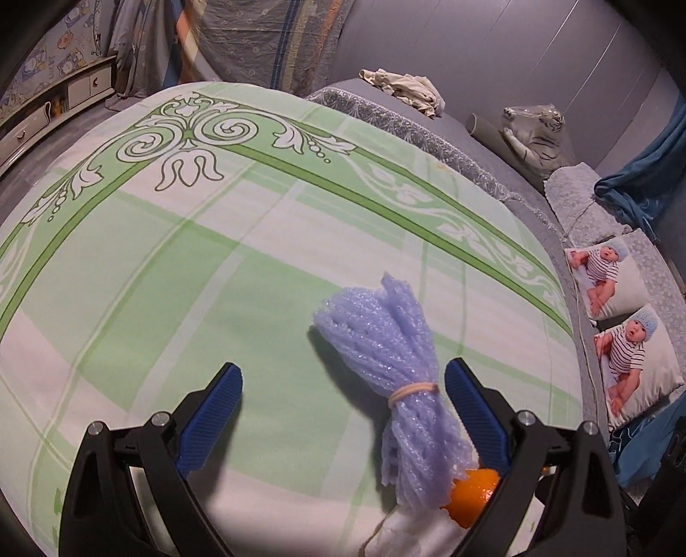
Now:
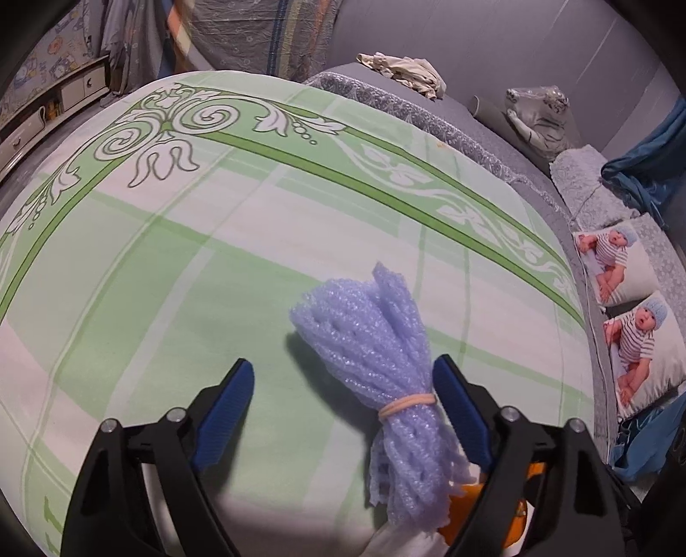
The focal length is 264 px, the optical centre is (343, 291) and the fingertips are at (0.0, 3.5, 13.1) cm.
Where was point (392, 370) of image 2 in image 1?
[398, 361]
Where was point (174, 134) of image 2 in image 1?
[196, 143]
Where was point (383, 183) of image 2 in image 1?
[389, 201]
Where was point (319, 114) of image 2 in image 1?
[331, 134]
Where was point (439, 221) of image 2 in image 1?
[439, 238]
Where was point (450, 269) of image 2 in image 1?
[449, 280]
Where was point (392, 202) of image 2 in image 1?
[398, 219]
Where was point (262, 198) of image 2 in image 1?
[284, 210]
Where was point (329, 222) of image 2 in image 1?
[343, 235]
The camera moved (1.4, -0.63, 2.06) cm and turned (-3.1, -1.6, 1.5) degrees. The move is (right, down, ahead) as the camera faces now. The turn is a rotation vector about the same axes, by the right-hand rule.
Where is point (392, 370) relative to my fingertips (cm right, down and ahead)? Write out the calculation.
In image 1: (398, 361)
Lens distortion: small
Corrected for the turn = (398, 361) rotated by (3.1, 1.6, -1.5) degrees = (407, 345)
Shift in y = 345 - 370 = -25 px
Pixels from centre = 345 - 291 = 54 px
Depth = (focal length * move down - pixels from centre * move ahead) / shift = (264 * (-0.63) - 54 * 2.06) / (-25) = (-166.32 - 111.24) / (-25) = -277.56 / (-25) = 11.1 cm
Right of the camera ≈ 2.2 cm
Down from the camera ≈ 3.5 cm
Offset = (right, down, depth) - fingertips = (2.2, 3.5, 11.1) - (0.0, 3.5, 13.1) = (2.2, 0.0, -2.0) cm
Would closing now pinch that exact spot? maybe
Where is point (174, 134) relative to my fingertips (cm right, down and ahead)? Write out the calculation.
In image 1: (196, 143)
Lens distortion: too large to triangulate
Estimated depth ≈ 17.1 cm
Right of the camera ≈ -15.4 cm
Down from the camera ≈ -14.3 cm
Offset = (right, down, depth) - fingertips = (-15.4, -14.3, 17.1) - (0.0, 3.5, 13.1) = (-15.4, -17.8, 4.0) cm
Would closing now pinch that exact spot? no
